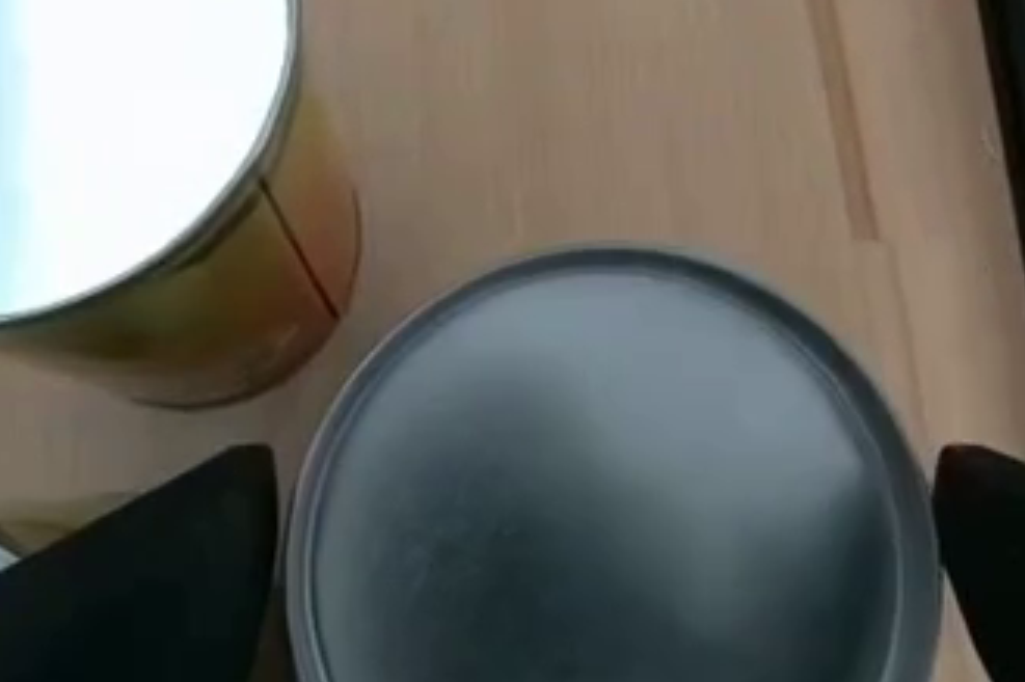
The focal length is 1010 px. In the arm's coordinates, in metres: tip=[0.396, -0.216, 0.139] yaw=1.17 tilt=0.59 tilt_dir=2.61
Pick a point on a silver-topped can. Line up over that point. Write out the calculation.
Silver-topped can: pixel (612, 555)
Where the gripper would land: (622, 479)
Gap right in the picture ≈ -0.004 m
Gap up in the picture ≈ -0.008 m
Picture right, in the arm's axes = (cos(yaw), sin(yaw)) = (cos(1.17), sin(1.17)) = (0.390, 0.921)
Picture up, in the arm's axes = (-sin(yaw), cos(yaw)) = (-0.921, 0.390)
Move = gap right × picture right + gap up × picture up = -0.004 × (0.390, 0.921) + (-0.008) × (-0.921, 0.390) = (0.006, -0.007) m
Target = tip + move = (0.396, -0.216) + (0.006, -0.007) = (0.402, -0.223) m
Distance to move = √(0.006² + (-0.007)²) = 0.009 m
Lined up already (within 0.02 m)? 0.009 < 0.02, so yes
